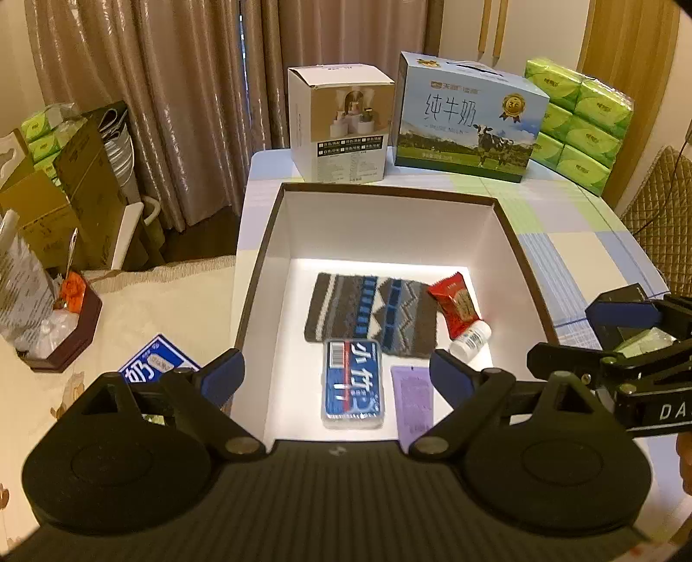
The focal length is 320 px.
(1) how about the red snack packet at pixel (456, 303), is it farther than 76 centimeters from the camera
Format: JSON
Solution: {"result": false}
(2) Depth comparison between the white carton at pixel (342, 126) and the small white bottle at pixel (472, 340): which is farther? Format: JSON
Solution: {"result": "white carton"}
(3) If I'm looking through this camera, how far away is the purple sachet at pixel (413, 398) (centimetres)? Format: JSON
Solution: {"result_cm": 28.4}
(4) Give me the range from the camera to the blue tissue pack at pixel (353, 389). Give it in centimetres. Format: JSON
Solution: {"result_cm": 27.3}
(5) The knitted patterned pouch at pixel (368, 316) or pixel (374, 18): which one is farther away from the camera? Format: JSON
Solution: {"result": "pixel (374, 18)"}
